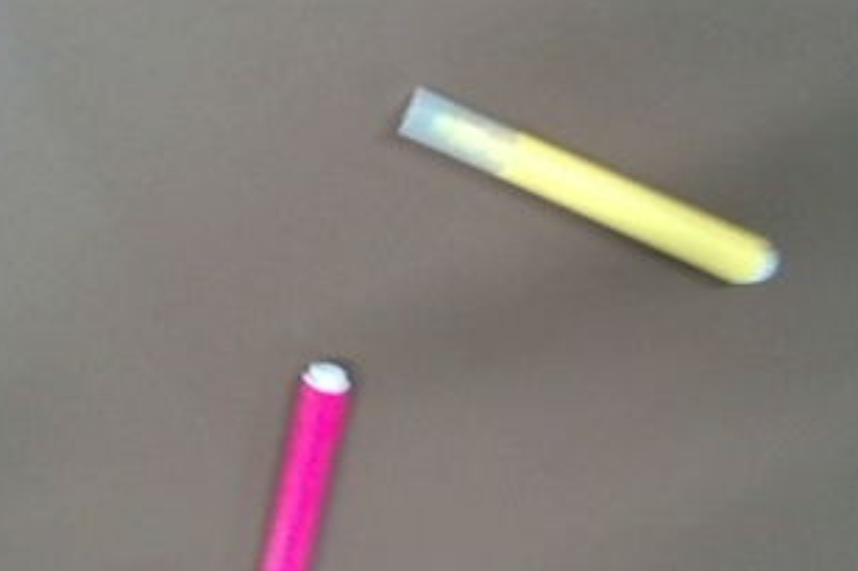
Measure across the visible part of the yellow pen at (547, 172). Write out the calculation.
True size ~ 13.2 cm
Endpoints: (408, 111), (773, 271)
Apparent size = sqrt((773 - 408)**2 + (271 - 111)**2) = 399 px
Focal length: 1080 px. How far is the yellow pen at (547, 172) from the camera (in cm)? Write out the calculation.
Distance from the camera = focal length * true size / apparent size = 1080 * 13.2 / 399 = 35.7 cm
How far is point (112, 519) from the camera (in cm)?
37.5
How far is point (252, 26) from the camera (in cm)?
32.8
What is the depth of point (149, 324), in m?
0.355
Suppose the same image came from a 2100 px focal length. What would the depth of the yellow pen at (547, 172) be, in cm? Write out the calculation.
Distance from the camera = focal length * true size / apparent size = 2100 * 13.2 / 399 = 69.5 cm
